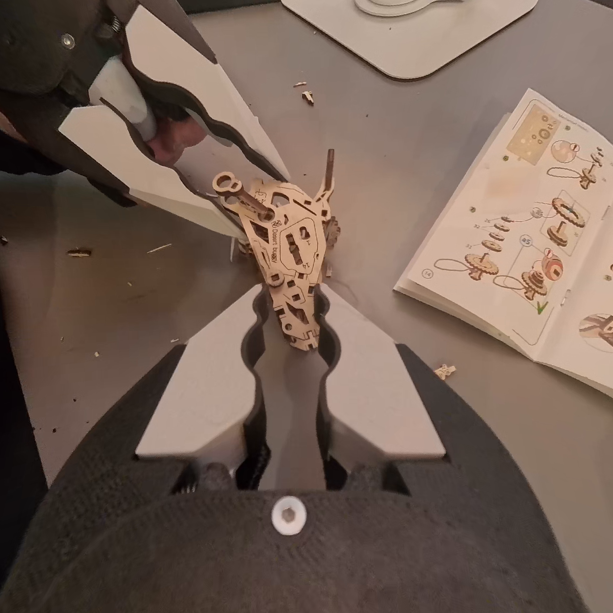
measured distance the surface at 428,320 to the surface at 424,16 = 312 mm
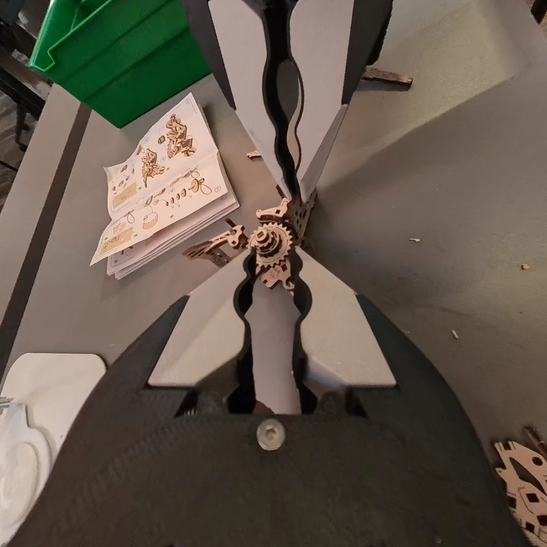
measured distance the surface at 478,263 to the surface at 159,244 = 267 mm
